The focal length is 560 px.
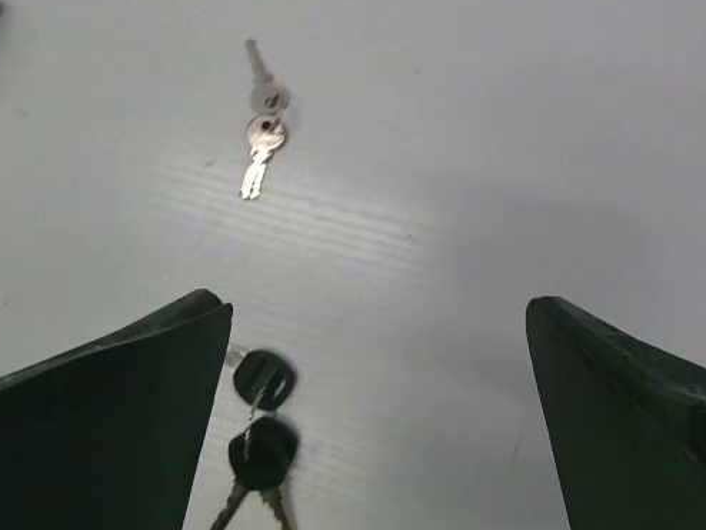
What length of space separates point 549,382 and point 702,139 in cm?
21.4

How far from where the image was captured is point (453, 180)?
0.279 m

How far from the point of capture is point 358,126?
0.286 metres

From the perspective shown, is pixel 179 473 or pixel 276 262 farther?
pixel 276 262

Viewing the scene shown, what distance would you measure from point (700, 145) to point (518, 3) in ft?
0.389

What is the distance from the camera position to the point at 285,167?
11.34 inches

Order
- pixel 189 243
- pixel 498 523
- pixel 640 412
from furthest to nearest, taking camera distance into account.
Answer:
pixel 189 243
pixel 498 523
pixel 640 412

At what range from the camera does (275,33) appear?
0.964 feet

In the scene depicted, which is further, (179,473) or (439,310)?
(439,310)

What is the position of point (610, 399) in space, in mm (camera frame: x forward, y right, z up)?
(93, 43, -23)

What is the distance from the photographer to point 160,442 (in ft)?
0.352

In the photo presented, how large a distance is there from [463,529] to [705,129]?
230 mm

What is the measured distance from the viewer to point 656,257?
26.7 centimetres

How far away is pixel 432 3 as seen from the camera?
0.287 meters

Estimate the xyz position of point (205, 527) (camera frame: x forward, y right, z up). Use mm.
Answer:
(279, -70, -125)

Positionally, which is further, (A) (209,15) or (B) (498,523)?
(A) (209,15)

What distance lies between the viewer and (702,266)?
0.264 m

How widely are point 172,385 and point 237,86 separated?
0.218 m

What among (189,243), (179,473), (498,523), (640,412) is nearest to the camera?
(640,412)

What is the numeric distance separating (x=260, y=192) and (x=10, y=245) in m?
0.133

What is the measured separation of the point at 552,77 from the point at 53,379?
267 millimetres

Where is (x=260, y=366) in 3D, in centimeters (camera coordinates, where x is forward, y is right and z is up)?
(27.7, -4.4, -4.8)

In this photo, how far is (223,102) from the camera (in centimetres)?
29.4
